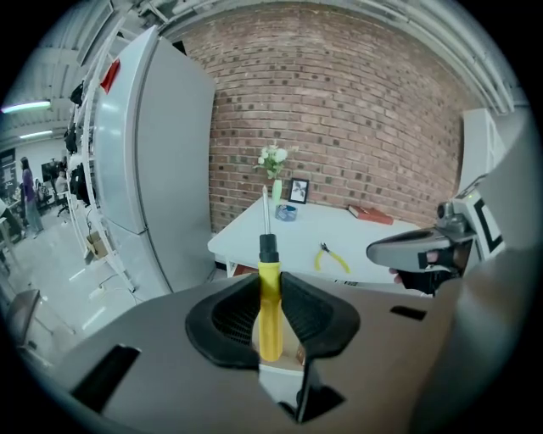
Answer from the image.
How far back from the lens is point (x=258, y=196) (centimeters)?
85.5 centimeters
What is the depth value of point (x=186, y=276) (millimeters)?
680 millimeters
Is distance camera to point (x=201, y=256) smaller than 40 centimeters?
no
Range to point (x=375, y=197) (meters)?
0.724 meters
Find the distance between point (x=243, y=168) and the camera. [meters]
0.807 meters
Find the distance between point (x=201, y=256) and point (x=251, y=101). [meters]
1.103 meters
